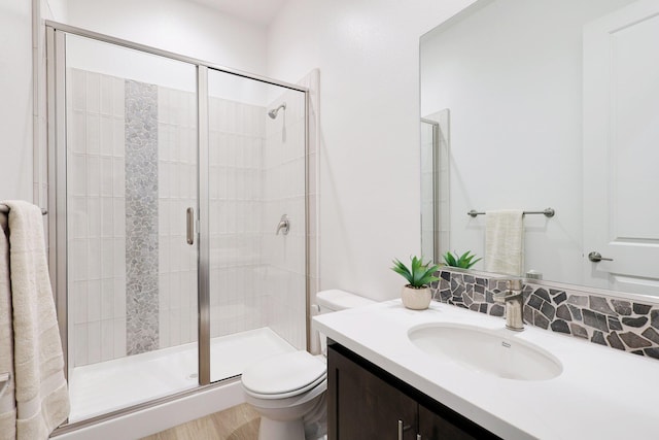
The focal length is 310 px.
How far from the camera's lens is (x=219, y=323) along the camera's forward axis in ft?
6.85

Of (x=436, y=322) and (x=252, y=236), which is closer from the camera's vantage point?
(x=436, y=322)

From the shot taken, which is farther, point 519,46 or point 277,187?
point 277,187

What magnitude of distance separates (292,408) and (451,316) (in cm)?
79

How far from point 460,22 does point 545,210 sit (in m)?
0.79

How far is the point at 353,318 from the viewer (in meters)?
1.06

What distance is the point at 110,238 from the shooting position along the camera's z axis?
2039mm

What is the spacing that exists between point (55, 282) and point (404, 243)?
5.55ft

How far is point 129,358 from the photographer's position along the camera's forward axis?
2.14m

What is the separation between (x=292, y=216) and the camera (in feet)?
7.44

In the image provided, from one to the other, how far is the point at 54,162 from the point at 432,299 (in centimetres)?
187

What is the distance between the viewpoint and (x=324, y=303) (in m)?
1.70

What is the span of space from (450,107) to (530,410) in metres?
1.06

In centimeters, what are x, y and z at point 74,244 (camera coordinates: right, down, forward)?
(-142, 14, 173)

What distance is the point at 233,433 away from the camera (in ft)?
5.40

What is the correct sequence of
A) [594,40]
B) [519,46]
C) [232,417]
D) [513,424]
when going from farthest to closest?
[232,417] → [519,46] → [594,40] → [513,424]

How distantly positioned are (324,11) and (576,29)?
1589 millimetres

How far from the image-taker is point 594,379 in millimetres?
665

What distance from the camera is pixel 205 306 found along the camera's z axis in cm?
193

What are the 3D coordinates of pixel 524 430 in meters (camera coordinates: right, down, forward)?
(0.31, 0.34, 0.50)

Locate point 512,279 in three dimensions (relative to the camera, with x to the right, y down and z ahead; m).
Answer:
(0.58, 0.19, 1.00)

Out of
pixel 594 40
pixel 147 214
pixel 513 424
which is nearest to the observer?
pixel 513 424
